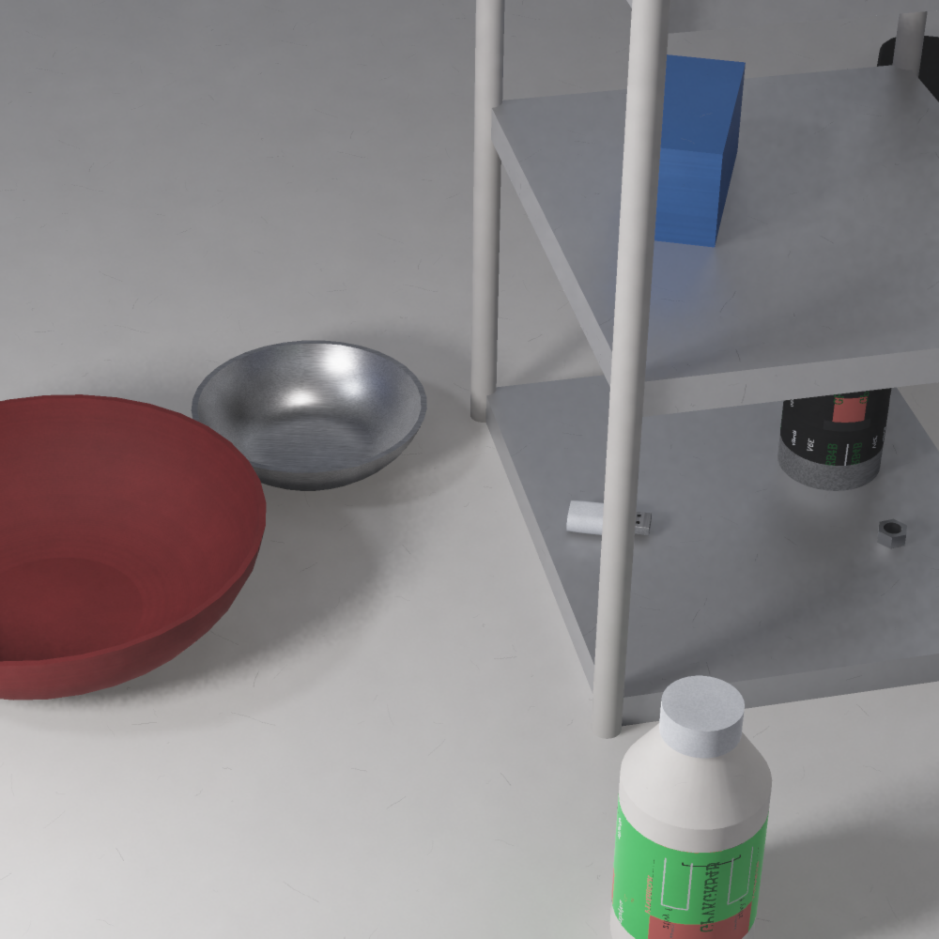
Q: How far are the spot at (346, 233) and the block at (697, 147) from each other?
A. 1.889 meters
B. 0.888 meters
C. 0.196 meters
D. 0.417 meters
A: D
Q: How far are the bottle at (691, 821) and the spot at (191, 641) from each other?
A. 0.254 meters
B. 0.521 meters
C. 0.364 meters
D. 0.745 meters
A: A
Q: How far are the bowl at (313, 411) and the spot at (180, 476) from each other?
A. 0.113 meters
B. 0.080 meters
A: A
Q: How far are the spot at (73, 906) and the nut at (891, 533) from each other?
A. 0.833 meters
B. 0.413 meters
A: B
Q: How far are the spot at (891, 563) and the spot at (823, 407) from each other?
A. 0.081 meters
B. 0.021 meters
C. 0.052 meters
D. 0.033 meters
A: A
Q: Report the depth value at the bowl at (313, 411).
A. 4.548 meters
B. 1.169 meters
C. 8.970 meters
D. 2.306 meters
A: B
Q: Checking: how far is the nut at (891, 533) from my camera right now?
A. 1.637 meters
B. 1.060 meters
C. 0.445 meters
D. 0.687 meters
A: B
